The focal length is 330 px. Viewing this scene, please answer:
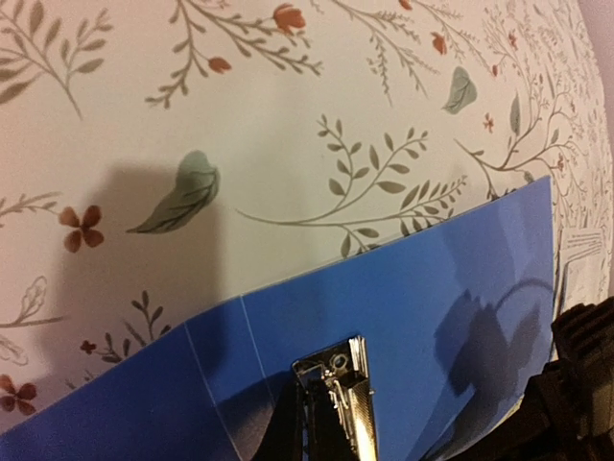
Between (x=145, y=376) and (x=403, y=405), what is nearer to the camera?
(x=145, y=376)

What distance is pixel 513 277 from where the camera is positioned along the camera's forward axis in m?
0.164

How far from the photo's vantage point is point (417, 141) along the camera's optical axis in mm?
120

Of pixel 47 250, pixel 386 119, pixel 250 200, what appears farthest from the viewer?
pixel 386 119

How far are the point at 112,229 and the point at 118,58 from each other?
0.151ft

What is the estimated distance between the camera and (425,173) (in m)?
0.123

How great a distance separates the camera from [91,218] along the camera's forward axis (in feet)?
0.231

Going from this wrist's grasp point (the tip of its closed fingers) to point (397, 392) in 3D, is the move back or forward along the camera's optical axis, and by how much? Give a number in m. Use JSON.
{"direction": "forward", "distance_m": 0.029}

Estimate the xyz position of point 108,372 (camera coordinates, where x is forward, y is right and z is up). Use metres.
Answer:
(0.072, -0.053, -0.040)

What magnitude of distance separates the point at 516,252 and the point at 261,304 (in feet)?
0.509

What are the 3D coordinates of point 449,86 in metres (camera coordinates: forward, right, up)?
(0.130, 0.066, 0.063)

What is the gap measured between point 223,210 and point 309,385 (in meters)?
0.061

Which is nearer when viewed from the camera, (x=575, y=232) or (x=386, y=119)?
(x=386, y=119)

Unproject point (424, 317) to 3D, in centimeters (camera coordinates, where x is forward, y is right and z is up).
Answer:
(12.5, 4.9, -3.8)

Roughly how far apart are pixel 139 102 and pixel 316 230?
6.3cm

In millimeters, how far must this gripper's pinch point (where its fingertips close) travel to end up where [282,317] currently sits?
26

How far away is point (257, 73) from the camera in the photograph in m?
0.089

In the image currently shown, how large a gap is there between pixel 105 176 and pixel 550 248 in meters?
0.262

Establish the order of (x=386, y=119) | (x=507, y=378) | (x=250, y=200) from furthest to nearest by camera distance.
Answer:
1. (x=507, y=378)
2. (x=386, y=119)
3. (x=250, y=200)

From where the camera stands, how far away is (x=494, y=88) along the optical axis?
151 mm

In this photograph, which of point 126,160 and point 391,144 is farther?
point 391,144

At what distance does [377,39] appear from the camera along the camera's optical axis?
110 millimetres

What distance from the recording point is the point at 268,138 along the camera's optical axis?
0.092 m

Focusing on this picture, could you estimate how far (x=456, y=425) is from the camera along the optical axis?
148 millimetres

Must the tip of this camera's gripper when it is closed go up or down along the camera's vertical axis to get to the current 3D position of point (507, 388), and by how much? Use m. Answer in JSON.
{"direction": "down", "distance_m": 0.059}

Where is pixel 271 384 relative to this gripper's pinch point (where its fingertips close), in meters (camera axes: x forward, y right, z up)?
(0.002, -0.011, 0.003)
